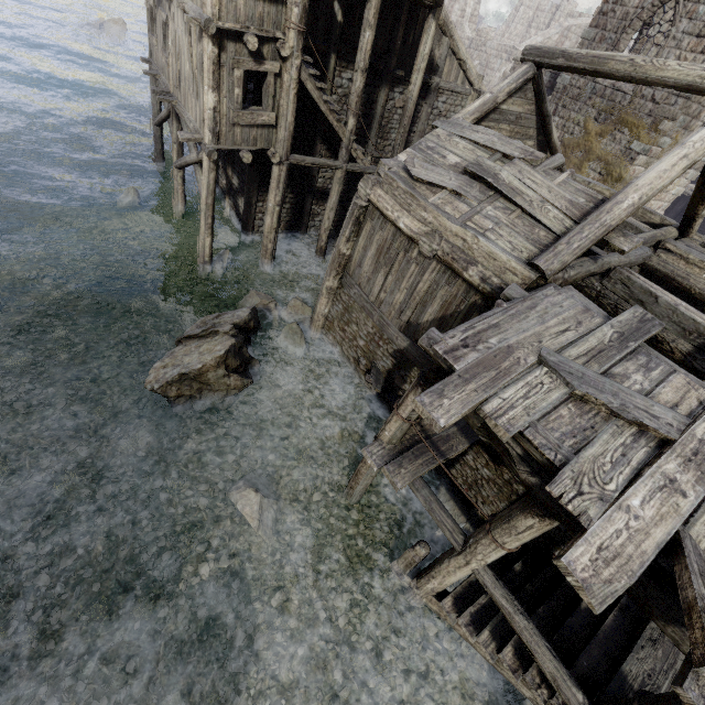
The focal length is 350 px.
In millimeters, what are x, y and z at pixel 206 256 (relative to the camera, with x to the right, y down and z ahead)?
(-5312, -3508, 12828)

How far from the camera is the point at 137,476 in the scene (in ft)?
25.7

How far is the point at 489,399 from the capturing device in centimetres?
424

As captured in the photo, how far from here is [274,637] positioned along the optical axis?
6371mm

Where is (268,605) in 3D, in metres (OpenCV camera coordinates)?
(-1.60, 4.80, 6.69)

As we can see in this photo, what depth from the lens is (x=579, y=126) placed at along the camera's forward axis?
17.0 m

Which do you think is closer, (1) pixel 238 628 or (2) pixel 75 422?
(1) pixel 238 628

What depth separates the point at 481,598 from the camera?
6.20m

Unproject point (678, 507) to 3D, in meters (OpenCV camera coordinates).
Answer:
(3.21, 1.53, 3.48)

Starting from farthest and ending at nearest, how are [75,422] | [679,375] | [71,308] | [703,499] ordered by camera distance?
[71,308]
[75,422]
[679,375]
[703,499]

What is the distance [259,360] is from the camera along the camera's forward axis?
33.4ft

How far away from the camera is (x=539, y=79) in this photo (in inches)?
370

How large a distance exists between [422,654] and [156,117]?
21.6 m

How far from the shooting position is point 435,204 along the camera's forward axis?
7.43 metres

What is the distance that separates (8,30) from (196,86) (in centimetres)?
3573

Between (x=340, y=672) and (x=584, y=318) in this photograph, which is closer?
(x=584, y=318)

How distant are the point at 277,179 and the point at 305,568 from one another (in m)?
11.5

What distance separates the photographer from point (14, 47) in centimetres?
2641

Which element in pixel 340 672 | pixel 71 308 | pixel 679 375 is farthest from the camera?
pixel 71 308

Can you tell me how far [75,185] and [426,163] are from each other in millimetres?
16598

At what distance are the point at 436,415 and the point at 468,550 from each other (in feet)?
9.23

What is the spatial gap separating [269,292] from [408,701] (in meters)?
11.7
